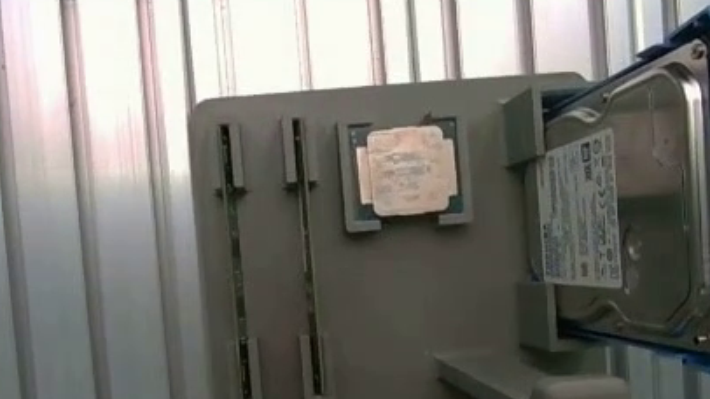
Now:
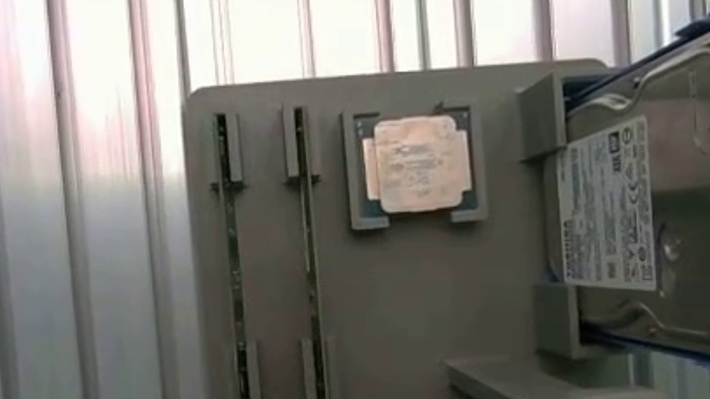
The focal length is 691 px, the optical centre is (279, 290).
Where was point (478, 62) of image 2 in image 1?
[464, 73]
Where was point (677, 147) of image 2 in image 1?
[638, 158]
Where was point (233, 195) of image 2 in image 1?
[235, 199]
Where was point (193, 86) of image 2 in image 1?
[198, 97]
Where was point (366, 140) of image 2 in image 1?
[359, 149]
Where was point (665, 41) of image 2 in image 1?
[640, 55]
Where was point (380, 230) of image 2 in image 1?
[373, 232]
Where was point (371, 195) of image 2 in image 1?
[364, 199]
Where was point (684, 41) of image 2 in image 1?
[645, 62]
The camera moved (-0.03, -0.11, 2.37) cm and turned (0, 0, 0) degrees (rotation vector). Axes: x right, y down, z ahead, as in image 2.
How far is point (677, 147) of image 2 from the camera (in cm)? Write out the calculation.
Match in image 1: (638, 158)
Lens distortion: small
Corrected for the turn = (638, 158) rotated by (0, 0, 0) degrees = (638, 158)
Shift in x = 638 - 677 = -39 px
Pixels from centre = 638 - 279 = 359 px
Depth = (focal length * move right - pixels from centre * move ahead) / shift = (691 * (-0.03) - 359 * 2.37) / (-39) = (-20.73 - 850.83) / (-39) = -871.56 / (-39) = 22.3 cm
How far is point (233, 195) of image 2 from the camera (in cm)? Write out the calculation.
Match in image 1: (235, 199)
Lens distortion: small
Corrected for the turn = (235, 199) rotated by (0, 0, 0) degrees = (235, 199)
Shift in y = 199 - 195 = 4 px, too small to triangulate
Depth by eye ≈ 33.1 cm
